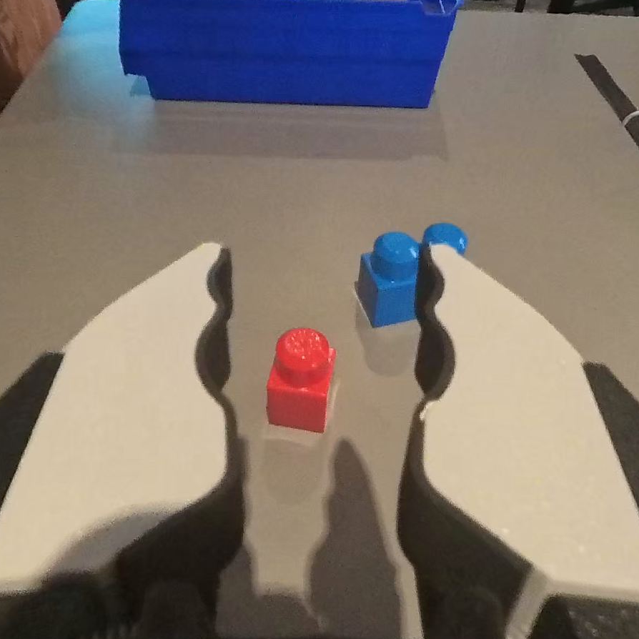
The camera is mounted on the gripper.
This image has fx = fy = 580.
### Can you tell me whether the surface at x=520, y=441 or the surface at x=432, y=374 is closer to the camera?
the surface at x=520, y=441

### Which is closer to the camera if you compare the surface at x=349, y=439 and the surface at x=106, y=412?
the surface at x=106, y=412

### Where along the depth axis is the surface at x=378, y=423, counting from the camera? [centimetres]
32.6 centimetres

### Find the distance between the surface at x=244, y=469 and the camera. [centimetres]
30.6 centimetres

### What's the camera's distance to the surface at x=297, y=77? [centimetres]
51.8 centimetres

